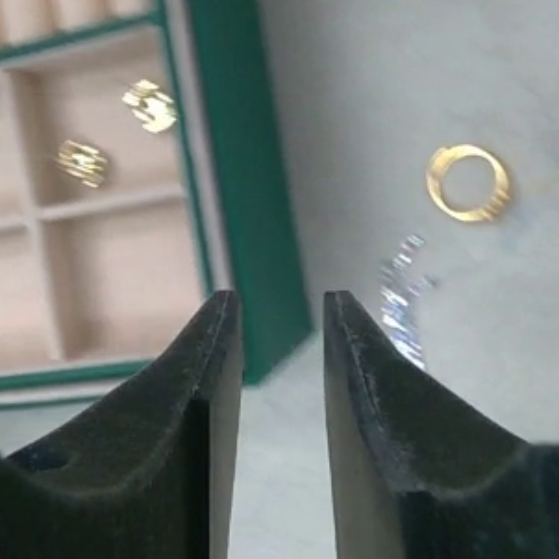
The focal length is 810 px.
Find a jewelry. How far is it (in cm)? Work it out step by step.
Location: (450, 154)
Endpoints: (426, 183), (509, 183)
Apparent size = 509 - 426 = 83 px
True size ≈ 2.4 cm
Distance = focal length · true size / apparent size = 810 · 2.4 / 83 = 23.4 cm
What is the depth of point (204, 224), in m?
0.196
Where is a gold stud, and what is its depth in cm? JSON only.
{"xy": [145, 99], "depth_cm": 21.4}
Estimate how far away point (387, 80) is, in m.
0.241
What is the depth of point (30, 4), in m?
0.209
